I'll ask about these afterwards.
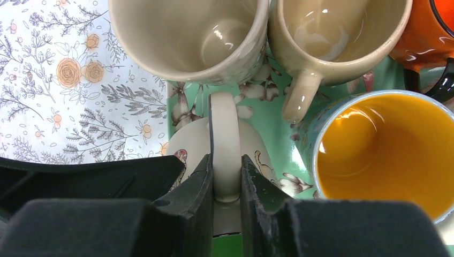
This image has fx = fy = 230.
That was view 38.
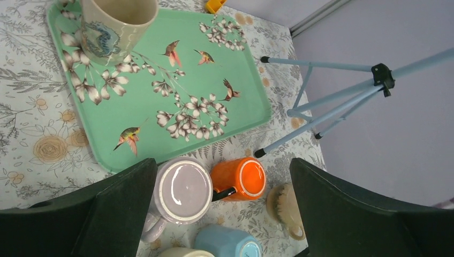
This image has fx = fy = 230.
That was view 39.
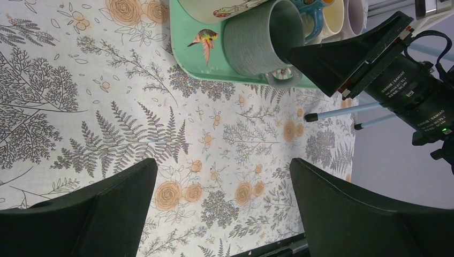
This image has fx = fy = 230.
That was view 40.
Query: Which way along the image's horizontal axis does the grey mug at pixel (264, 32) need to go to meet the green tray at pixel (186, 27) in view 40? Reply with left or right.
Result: left
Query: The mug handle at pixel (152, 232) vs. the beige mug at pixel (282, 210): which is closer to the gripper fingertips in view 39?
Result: the mug handle
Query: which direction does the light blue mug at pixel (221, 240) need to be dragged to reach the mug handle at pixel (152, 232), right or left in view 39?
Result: left
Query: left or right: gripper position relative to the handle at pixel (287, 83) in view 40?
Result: left
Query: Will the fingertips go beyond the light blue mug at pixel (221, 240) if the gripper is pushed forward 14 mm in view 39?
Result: no
